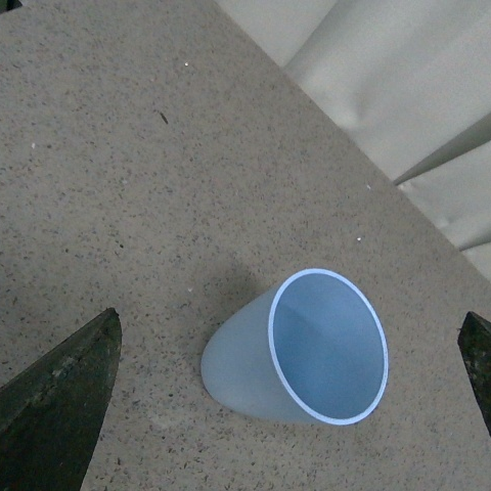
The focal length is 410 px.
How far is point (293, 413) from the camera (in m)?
0.189
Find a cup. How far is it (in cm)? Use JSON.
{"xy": [299, 357], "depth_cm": 26.9}
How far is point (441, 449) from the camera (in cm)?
36.9
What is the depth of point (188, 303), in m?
0.283
